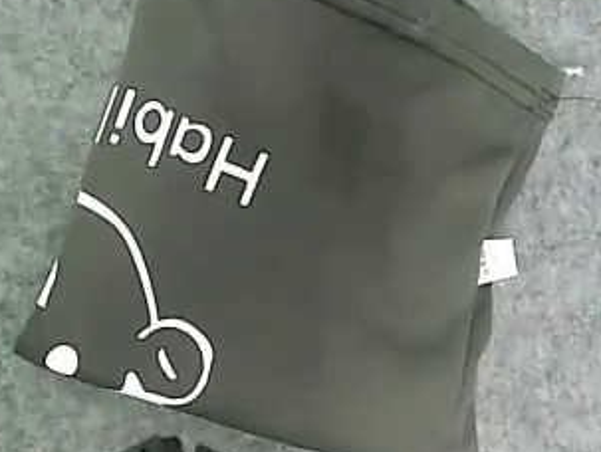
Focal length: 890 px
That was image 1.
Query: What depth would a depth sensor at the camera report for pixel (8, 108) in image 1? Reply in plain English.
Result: The estimated depth of pixel (8, 108) in image 1 from the camera is 29.1 cm.
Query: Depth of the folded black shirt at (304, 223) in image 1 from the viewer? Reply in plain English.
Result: Seen from the camera, the folded black shirt at (304, 223) in image 1 lies at a depth of 30.4 cm.
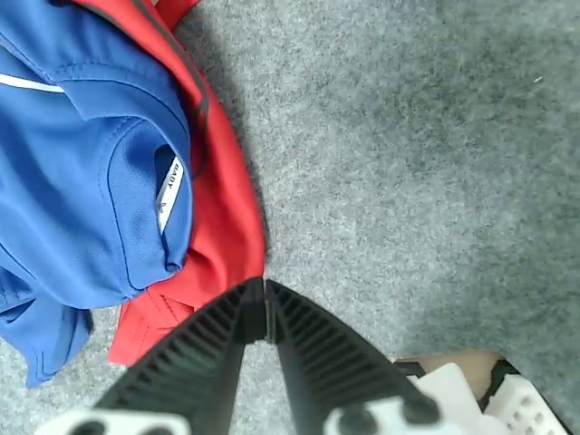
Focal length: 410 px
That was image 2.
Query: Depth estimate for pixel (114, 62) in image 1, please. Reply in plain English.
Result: The z-distance from the camera to pixel (114, 62) in image 1 is 30.5 cm.
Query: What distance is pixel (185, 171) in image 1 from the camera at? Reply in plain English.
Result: Pixel (185, 171) in image 1 has a depth from the camera of 29.0 cm.
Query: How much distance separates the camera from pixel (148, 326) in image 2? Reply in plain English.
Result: Pixel (148, 326) in image 2 has a depth from the camera of 24.3 cm.
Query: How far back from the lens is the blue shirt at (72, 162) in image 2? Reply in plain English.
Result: Along the camera's viewing axis, the blue shirt at (72, 162) in image 2 is 18.4 cm out.
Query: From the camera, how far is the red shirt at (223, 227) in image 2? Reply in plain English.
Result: The depth of the red shirt at (223, 227) in image 2 is 20.8 cm.
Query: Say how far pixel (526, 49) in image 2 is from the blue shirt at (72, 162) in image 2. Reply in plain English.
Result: Straight-line distance, pixel (526, 49) in image 2 to the blue shirt at (72, 162) in image 2: 21.6 cm.
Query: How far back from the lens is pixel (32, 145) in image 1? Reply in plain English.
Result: From the lens, pixel (32, 145) in image 1 is about 29.2 cm away.
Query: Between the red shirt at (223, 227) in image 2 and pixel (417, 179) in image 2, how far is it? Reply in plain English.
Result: Straight-line distance, pixel (417, 179) in image 2 to the red shirt at (223, 227) in image 2: 10.3 cm.
